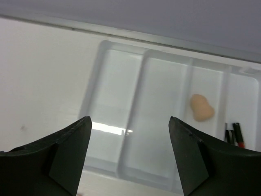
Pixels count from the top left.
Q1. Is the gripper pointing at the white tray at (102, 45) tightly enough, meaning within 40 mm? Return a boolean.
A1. false

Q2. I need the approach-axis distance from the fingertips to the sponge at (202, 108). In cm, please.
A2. roughly 10.7 cm

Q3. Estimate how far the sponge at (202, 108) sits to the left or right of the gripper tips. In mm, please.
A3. 141 mm to the right

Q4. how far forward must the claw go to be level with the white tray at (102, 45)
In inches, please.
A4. roughly 9.4 in

